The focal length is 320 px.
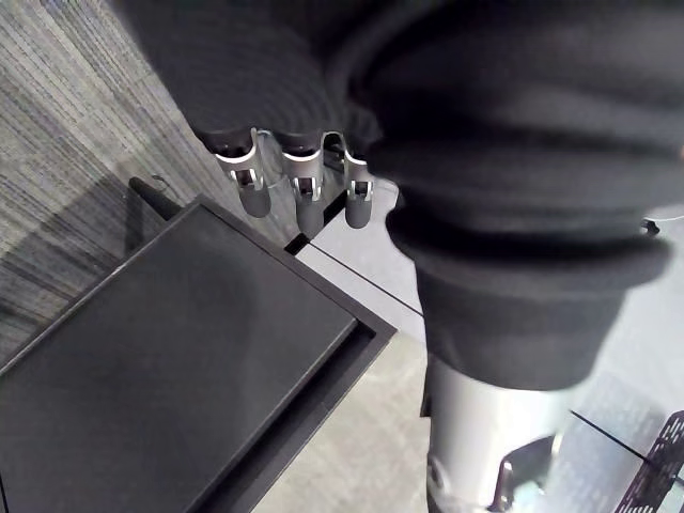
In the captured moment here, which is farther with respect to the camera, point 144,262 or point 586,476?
point 586,476

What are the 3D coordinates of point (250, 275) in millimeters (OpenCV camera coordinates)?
(-121, 10, 382)

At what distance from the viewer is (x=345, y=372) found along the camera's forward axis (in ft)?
0.973

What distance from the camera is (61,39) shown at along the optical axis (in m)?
0.482

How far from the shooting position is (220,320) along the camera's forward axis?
1.175 feet

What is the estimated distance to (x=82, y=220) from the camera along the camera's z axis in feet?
2.046

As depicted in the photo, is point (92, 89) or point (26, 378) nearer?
point (26, 378)

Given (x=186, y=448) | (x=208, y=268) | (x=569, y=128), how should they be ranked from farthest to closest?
(x=208, y=268), (x=186, y=448), (x=569, y=128)

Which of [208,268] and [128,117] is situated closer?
[208,268]

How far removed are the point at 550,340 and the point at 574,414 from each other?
0.800 metres

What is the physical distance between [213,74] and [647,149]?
76 millimetres

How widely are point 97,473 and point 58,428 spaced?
0.085 metres

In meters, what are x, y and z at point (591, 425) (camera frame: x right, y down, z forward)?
(0.486, 0.323, 0.653)

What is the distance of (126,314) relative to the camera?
397 millimetres

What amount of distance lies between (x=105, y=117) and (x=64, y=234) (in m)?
0.237

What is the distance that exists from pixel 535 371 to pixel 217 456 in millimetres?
305

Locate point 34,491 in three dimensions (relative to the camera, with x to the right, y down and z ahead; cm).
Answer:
(-31.2, 22.0, 30.6)

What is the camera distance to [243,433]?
0.941 feet

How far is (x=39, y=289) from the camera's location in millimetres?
626

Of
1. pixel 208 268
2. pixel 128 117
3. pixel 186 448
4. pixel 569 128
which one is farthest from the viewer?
pixel 128 117

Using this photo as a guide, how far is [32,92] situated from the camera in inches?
19.18

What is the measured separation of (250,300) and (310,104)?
32.0 centimetres

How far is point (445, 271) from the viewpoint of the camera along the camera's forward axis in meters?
0.060
